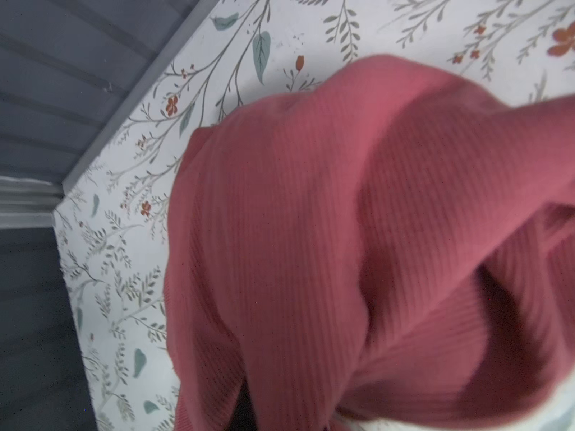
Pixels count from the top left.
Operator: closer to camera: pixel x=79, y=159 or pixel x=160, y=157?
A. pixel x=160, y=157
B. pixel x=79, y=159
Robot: A
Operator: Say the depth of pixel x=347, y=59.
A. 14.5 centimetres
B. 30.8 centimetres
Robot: A
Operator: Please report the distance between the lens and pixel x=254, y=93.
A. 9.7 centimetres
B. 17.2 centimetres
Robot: B
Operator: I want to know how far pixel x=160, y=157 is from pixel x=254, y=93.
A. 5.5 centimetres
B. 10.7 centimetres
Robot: B
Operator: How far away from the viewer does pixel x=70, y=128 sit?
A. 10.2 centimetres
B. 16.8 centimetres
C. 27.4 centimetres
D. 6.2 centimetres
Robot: C
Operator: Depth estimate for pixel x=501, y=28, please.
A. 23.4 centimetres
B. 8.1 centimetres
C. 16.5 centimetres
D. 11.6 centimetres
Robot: D
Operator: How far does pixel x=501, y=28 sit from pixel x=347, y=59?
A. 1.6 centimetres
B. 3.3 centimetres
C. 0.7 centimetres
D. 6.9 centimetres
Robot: D
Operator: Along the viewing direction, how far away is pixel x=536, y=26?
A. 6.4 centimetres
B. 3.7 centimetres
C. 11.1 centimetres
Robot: C
